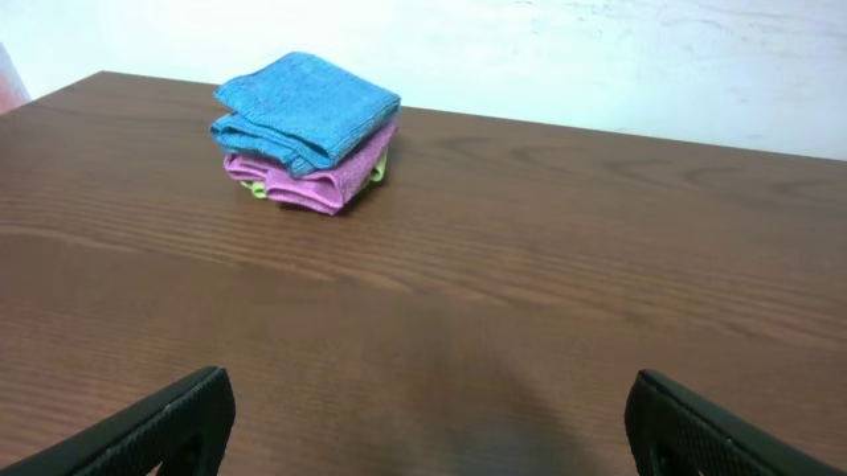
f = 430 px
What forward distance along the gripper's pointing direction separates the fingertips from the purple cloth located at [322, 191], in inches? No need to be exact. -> 11 in
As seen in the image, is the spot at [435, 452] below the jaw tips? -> yes
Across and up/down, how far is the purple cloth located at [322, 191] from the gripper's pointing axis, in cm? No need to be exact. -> left: 9 cm and down: 5 cm
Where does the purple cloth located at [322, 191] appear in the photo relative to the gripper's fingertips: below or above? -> above
